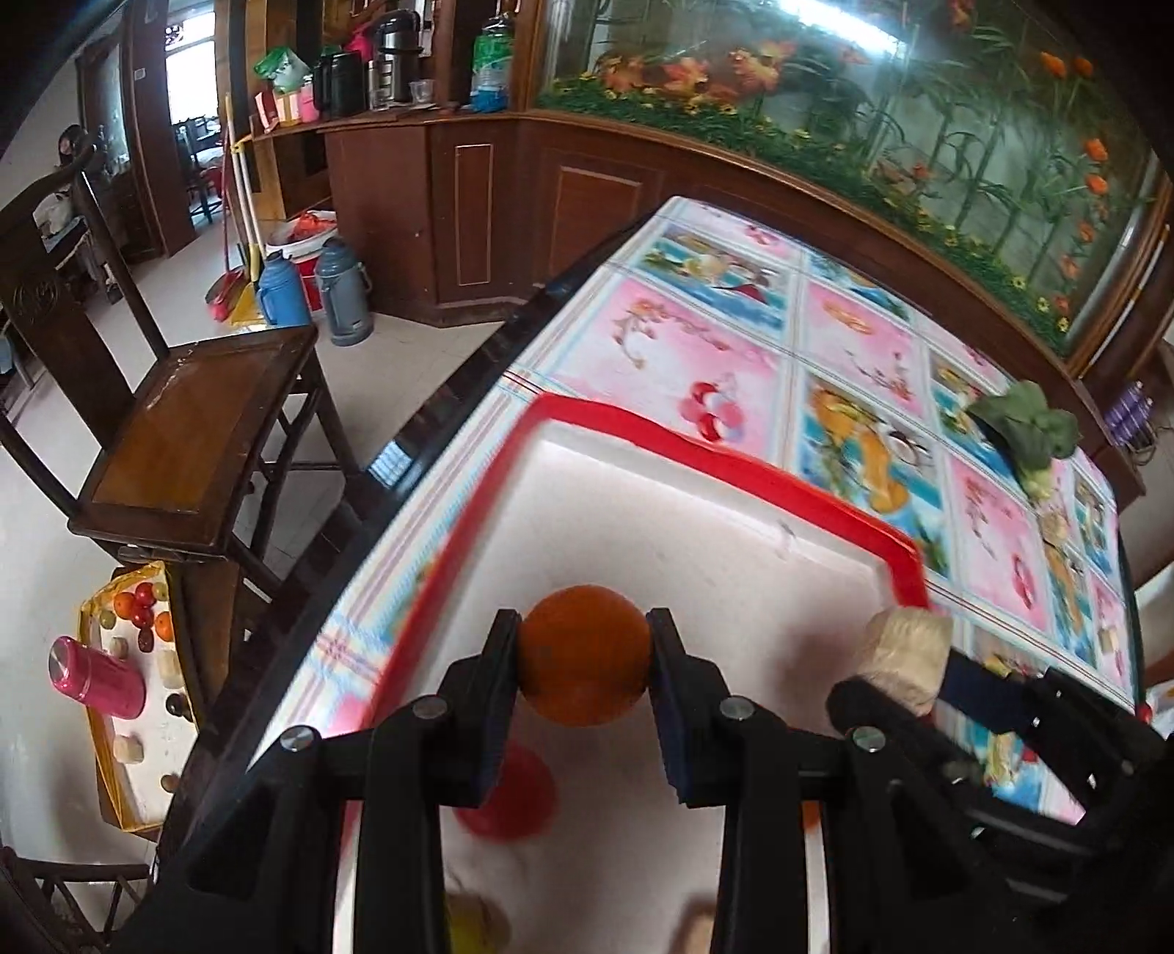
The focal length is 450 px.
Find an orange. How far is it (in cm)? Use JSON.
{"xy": [585, 654], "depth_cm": 9.7}
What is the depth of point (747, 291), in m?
0.322
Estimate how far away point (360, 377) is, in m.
1.195
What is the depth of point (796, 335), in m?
0.302
